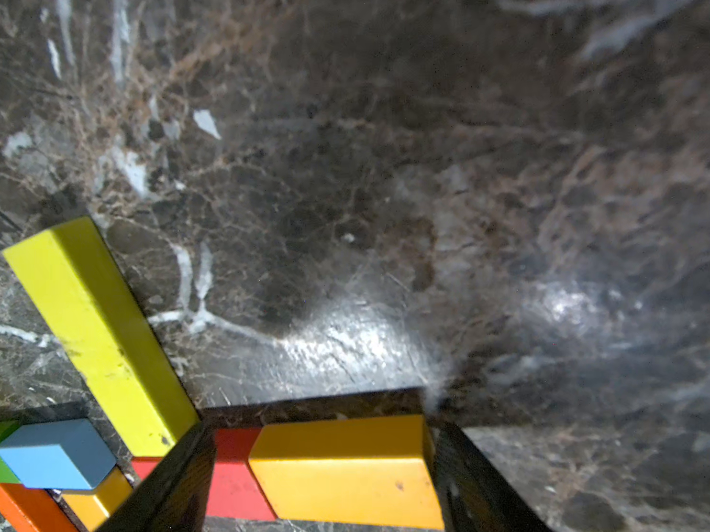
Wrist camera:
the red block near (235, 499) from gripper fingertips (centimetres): 5.5
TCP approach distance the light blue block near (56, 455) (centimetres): 3.3
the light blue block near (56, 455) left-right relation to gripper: left
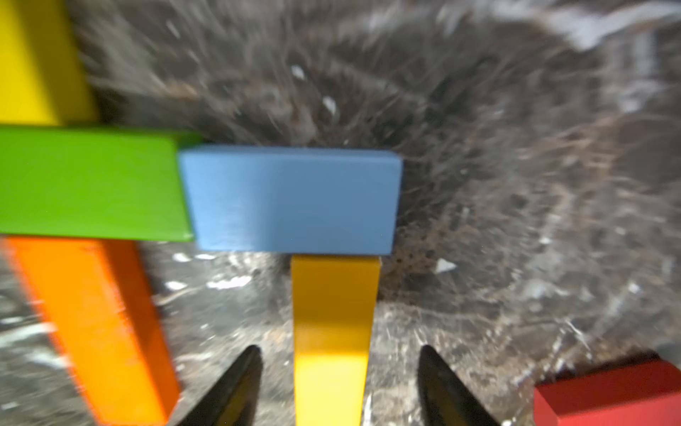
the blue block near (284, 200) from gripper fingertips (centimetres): 6.3
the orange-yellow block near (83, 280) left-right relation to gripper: left
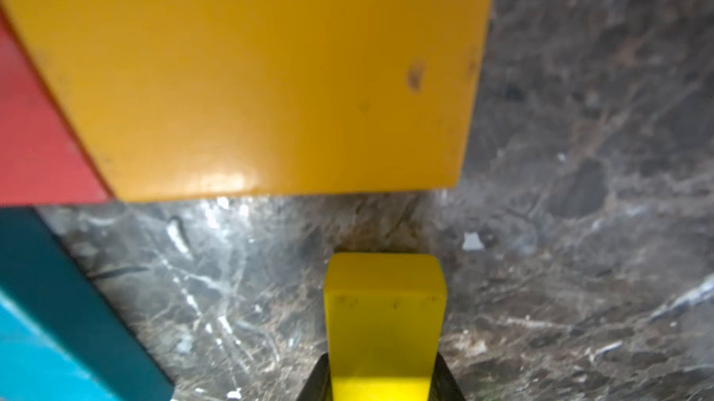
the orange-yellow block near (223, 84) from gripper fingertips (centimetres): 9.1
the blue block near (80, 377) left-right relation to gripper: left
